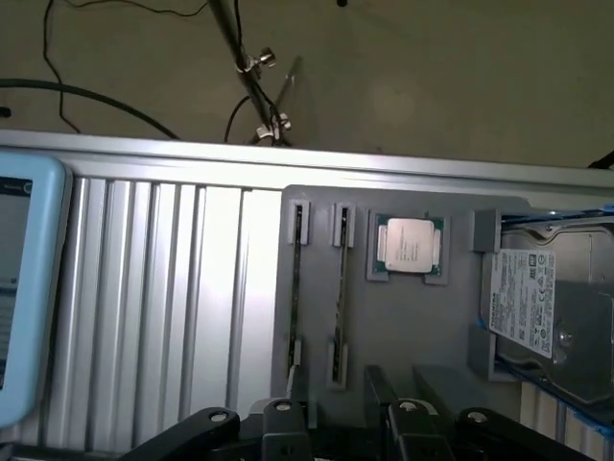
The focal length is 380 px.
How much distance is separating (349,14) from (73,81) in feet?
2.994

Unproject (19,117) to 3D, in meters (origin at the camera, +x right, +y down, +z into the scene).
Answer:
(-0.920, -0.376, 1.199)

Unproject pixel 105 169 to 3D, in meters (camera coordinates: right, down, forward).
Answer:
(-0.175, -0.057, 0.325)

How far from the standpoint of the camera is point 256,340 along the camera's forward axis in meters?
0.322

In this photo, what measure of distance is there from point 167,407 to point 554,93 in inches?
54.48

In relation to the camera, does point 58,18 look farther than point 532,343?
Yes

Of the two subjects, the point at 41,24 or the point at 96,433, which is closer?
the point at 96,433

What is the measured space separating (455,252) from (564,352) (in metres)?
0.122

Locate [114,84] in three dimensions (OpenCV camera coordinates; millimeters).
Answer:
(-613, -480, 1197)

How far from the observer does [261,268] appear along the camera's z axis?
323 mm

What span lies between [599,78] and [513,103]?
28.3cm

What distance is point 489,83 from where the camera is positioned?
118.7 centimetres

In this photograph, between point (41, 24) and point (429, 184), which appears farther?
point (41, 24)

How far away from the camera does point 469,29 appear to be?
119.7 cm

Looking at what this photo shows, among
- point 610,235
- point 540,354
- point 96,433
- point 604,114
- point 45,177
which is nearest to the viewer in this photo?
point 610,235

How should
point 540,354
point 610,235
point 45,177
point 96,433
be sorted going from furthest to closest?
point 96,433 → point 45,177 → point 540,354 → point 610,235

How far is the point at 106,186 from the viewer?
0.328m

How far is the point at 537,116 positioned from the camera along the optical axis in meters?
1.178

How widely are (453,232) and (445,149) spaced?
95.7cm

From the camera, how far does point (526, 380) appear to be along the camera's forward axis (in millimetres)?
249

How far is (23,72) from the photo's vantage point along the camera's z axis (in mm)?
1207

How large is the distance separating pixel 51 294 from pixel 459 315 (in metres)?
0.332

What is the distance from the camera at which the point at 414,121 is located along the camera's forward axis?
1.183 metres
